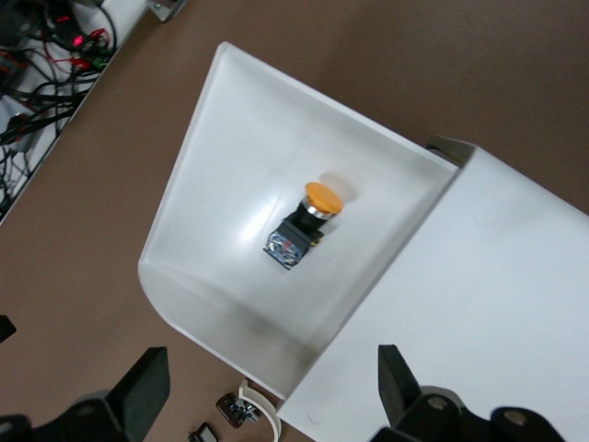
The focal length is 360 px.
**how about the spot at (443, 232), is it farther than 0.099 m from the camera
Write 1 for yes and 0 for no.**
1

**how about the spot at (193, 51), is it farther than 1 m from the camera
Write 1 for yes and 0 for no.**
0

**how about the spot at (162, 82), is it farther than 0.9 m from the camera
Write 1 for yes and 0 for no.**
0

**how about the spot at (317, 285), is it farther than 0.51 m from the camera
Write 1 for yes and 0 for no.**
0

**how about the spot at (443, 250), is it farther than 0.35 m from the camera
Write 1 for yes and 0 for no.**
0

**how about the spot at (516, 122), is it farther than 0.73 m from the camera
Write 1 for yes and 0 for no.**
0

